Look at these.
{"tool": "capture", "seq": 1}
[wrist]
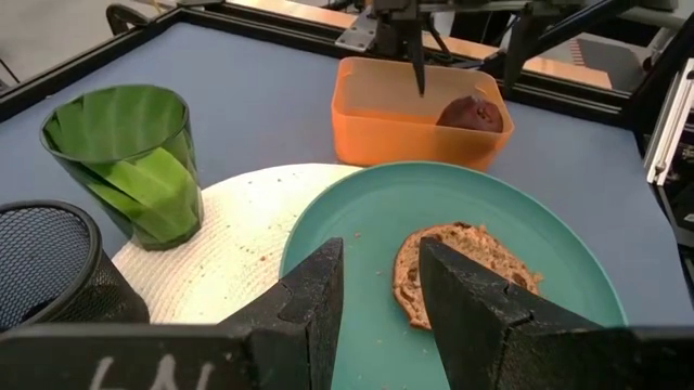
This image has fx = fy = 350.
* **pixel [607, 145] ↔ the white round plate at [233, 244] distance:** 0.482 m.
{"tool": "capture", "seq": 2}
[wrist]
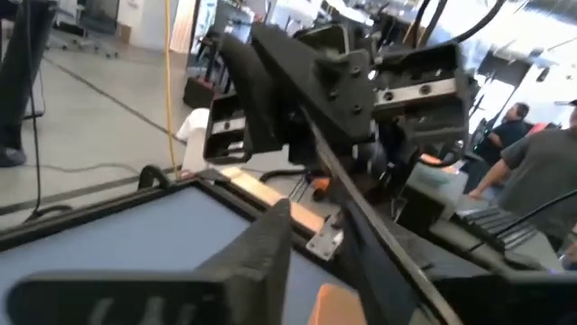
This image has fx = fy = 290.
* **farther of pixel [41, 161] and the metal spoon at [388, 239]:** Pixel [41, 161].
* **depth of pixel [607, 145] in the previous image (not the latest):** 0.460 m.
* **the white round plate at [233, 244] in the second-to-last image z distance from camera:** 0.315 m.
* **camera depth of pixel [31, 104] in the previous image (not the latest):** 0.426 m.
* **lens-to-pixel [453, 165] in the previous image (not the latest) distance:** 0.341 m.
